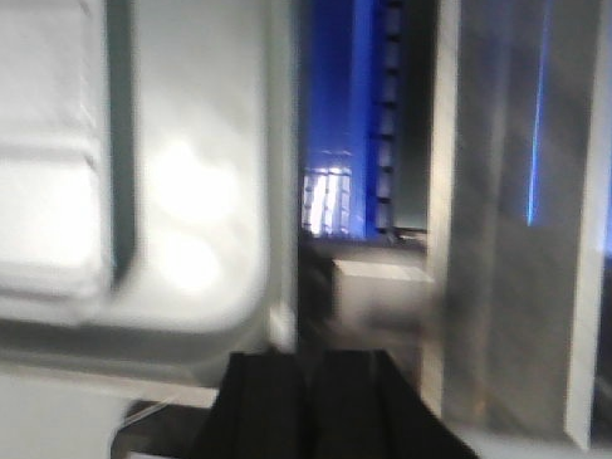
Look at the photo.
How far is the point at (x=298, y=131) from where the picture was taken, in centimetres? 17.2 cm
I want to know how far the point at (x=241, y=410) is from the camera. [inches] 3.8 in
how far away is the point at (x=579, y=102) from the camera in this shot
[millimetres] 198 mm
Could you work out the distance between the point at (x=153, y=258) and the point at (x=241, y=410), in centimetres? 11.8 cm
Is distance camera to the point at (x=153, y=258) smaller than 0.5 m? Yes
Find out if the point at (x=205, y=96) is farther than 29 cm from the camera No
